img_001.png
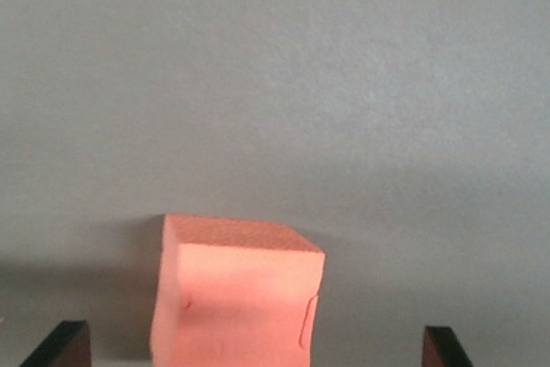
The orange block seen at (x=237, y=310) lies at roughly 21.1 cm from the camera.
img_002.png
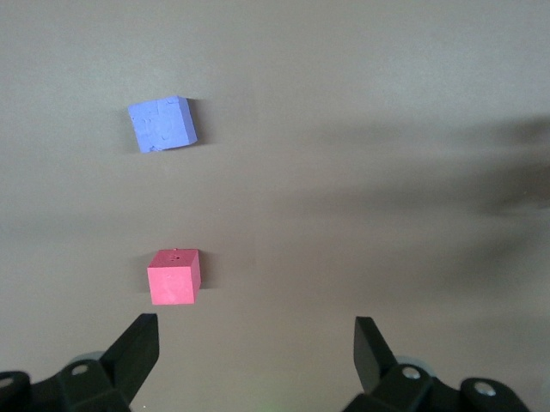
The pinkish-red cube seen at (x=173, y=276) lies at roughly 46.2 cm from the camera.
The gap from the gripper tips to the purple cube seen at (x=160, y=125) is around 32.0 cm.
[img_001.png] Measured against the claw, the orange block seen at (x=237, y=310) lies left.
